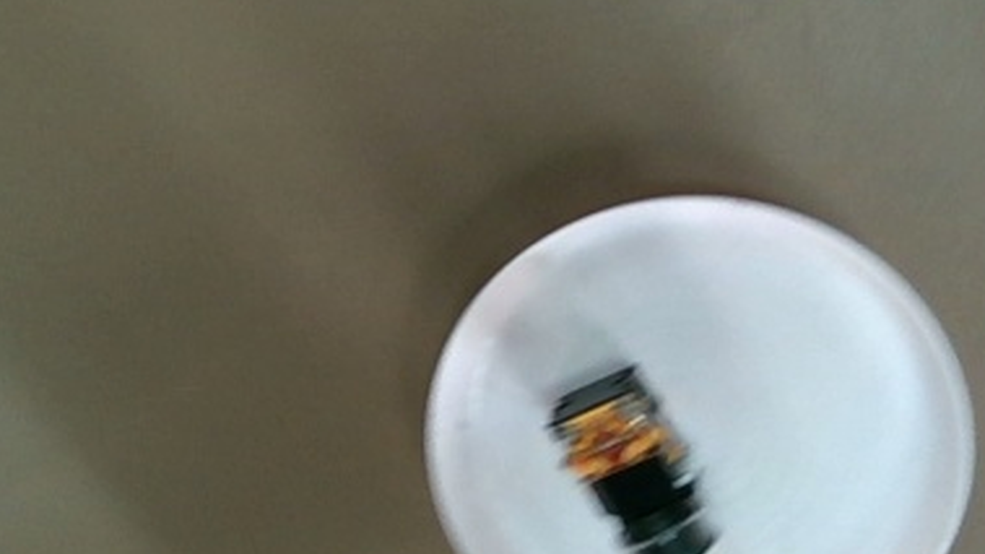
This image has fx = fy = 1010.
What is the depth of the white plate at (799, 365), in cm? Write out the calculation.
True span ≈ 18.8 cm
Opposite edges: (443, 525), (951, 355)
Span in the image = √((951 - 443)² + (525 - 355)²) = 536 px
Depth = focal length · true span / span in the image = 1010 · 18.8 / 536 = 35.4 cm
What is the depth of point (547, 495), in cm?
37.9
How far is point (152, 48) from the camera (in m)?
0.358
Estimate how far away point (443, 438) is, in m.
0.367
